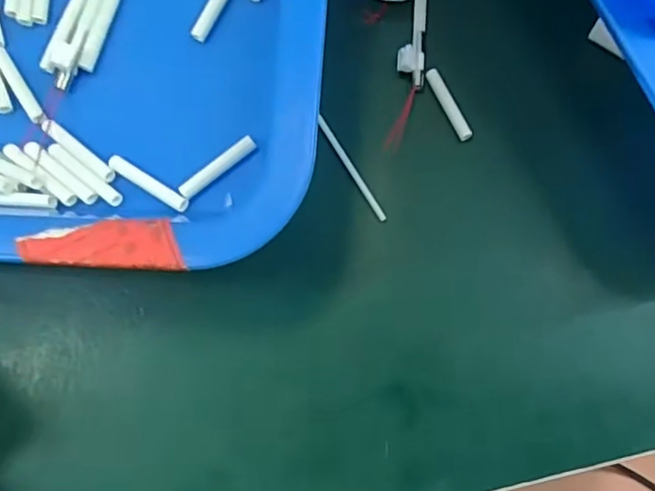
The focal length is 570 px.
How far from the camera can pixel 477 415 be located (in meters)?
0.205

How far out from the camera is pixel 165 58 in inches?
8.86

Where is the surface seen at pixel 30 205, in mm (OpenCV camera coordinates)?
(-100, -12, 218)

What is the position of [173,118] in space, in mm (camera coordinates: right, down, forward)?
(-53, -44, 219)

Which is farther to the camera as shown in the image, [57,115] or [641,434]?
[57,115]

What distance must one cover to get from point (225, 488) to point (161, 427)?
3.4 cm

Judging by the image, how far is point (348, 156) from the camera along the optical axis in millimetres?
229

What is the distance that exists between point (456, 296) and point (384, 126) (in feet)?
0.243

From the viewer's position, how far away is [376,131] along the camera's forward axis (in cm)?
23.3

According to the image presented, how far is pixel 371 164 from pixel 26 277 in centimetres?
13.5

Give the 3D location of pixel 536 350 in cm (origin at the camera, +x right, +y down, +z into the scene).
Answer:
(8.0, 4.0, 20.6)

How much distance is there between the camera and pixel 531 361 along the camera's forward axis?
0.674 feet

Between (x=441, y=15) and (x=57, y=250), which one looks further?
(x=441, y=15)

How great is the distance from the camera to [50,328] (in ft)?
0.744

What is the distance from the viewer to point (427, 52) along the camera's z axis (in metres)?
0.237

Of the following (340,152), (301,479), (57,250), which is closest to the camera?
(57,250)

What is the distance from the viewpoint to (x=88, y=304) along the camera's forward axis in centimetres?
22.8

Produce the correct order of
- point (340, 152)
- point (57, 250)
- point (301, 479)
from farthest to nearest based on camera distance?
point (340, 152)
point (301, 479)
point (57, 250)

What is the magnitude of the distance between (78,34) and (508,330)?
0.616 feet

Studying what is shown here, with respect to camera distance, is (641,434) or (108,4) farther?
(108,4)

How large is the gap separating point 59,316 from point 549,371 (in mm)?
184

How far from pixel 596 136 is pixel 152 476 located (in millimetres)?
217

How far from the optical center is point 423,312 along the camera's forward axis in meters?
0.215
